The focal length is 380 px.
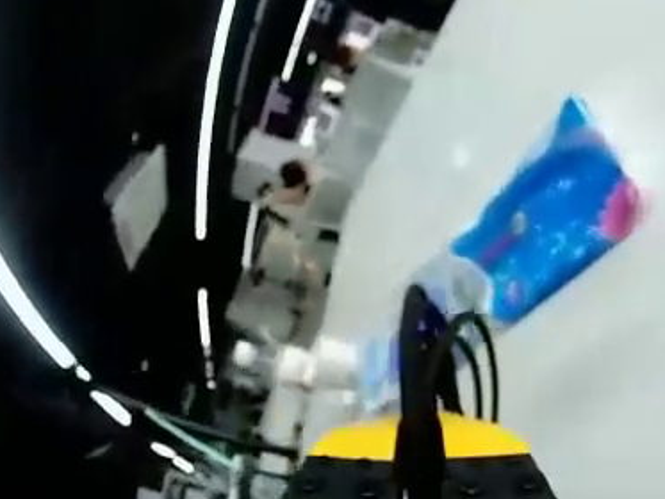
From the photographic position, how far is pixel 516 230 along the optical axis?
0.213 metres

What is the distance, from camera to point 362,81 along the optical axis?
1053 mm

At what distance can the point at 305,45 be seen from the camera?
3142 millimetres

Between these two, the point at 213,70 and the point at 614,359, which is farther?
the point at 213,70

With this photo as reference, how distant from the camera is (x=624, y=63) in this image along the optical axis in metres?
0.156

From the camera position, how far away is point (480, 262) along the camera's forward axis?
23.6 cm

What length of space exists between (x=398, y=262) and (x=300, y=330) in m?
4.766

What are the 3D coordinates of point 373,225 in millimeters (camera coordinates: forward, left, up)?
(778, -84, 50)

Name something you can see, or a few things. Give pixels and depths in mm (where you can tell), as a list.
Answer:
- blue plastic packet (550,221): 186 mm
- coiled black cable (441,348)

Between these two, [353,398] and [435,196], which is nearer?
[435,196]

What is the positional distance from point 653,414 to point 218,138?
5.219 meters

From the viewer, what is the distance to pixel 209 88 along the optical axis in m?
3.886

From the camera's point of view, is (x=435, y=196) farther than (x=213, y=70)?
No

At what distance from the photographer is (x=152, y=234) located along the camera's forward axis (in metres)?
3.772

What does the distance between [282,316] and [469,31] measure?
4.888m

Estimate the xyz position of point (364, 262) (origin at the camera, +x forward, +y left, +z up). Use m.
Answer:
(0.750, -0.063, -0.026)

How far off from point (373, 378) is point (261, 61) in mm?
5356

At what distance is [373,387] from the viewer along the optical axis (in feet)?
1.283
